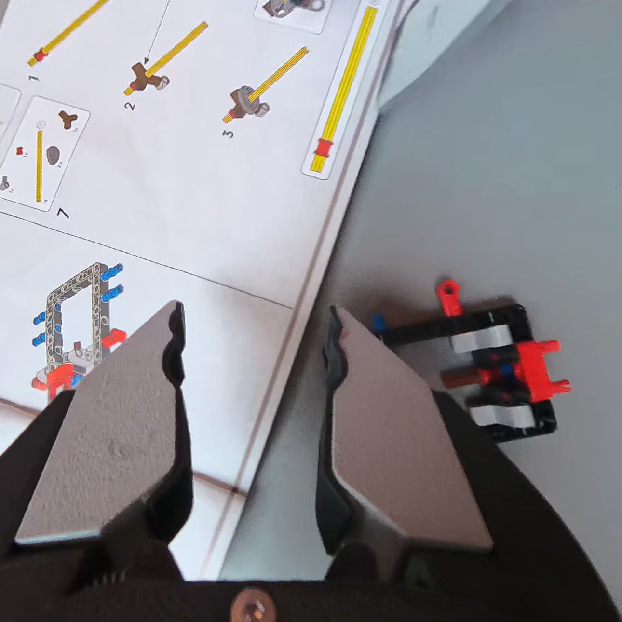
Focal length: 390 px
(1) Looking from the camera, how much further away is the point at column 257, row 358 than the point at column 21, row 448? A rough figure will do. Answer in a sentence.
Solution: The point at column 257, row 358 is 11 cm farther back.
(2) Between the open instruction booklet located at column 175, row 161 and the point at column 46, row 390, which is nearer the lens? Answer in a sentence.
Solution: The nearer one is the point at column 46, row 390.
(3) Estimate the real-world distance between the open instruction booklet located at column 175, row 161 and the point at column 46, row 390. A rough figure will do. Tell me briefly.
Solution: Roughly 12 cm.
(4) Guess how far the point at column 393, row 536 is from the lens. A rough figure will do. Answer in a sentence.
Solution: It's 6 cm away.
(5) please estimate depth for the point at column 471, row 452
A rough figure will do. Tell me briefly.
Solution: 8 cm from the camera.
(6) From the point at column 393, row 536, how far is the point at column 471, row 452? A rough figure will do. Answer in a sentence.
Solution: My estimate is 3 cm.
